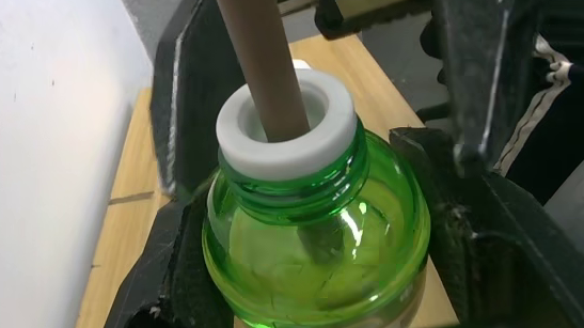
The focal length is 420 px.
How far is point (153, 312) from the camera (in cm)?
6.3
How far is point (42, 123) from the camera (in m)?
0.363
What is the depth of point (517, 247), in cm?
6.1
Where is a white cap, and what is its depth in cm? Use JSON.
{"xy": [258, 159], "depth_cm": 6.2}
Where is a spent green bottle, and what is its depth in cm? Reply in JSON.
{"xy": [317, 227], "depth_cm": 6.9}
